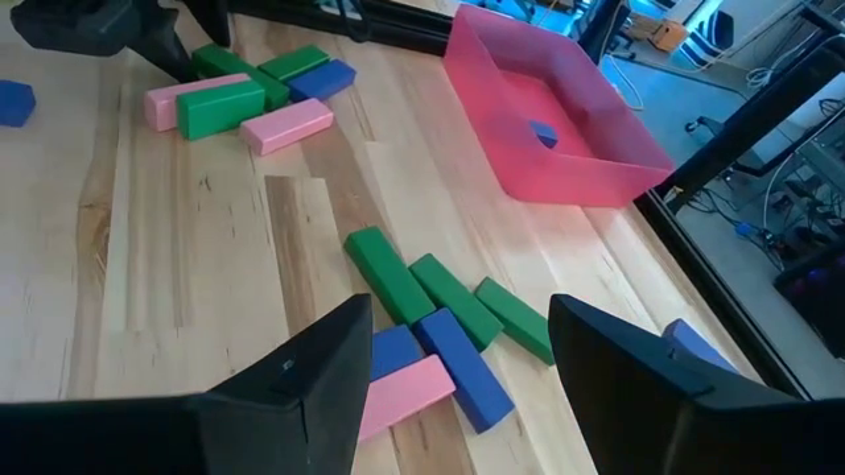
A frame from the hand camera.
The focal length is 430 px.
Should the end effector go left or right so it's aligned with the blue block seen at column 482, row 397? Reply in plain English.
From the hand's current position, the blue block seen at column 482, row 397 is to the right.
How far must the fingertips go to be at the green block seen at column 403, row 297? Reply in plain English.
The separation between the fingertips and the green block seen at column 403, row 297 measures 6.7 in.
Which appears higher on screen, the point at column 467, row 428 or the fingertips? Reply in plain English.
The fingertips are higher in the photo.
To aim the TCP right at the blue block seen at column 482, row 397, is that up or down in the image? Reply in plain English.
In my own camera frame, to point at the blue block seen at column 482, row 397 I have to go down.
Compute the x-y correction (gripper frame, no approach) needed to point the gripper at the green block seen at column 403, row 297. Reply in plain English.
The alignment correction needed for the green block seen at column 403, row 297 in gripper coordinates is 1.2 in to the left and 3.0 in down.
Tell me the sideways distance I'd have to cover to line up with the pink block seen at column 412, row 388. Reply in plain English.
Seen from the wrist camera, the pink block seen at column 412, row 388 is offset from the fingertips by 0.9 in to the left.
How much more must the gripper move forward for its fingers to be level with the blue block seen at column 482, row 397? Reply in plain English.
Counting only the direction the gripper points, the blue block seen at column 482, row 397 is ahead of the jaw tips by 4.2 in.
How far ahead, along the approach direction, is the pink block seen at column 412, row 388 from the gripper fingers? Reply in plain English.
The axial distance from the jaws to the pink block seen at column 412, row 388 is 3.9 in.
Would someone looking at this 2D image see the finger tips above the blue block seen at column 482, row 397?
Yes.
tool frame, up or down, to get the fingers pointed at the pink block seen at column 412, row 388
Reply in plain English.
For pointing at the pink block seen at column 412, row 388, the required vertical shift in the gripper frame is down.
